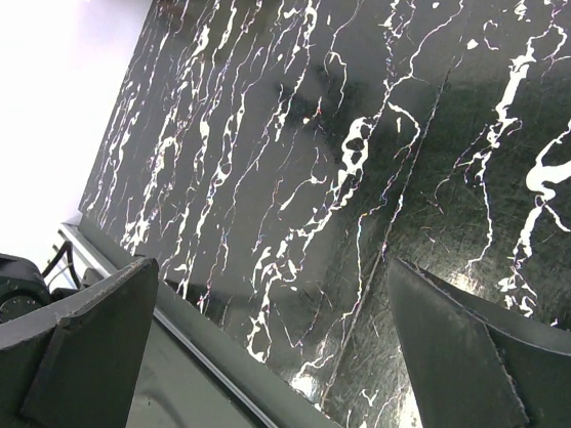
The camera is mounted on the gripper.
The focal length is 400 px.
<question>What is the depth value of pixel (126,55)? Measure in centimetres. Digits only.</question>
<answer>72.0</answer>
<question>distance from camera to pixel (411,326)? Measure in centimetres. Digits only.</question>
<answer>12.6</answer>
<question>I want to know how far pixel (118,285) is from the camera. Measure in centimetres. Digits only.</question>
<answer>11.5</answer>
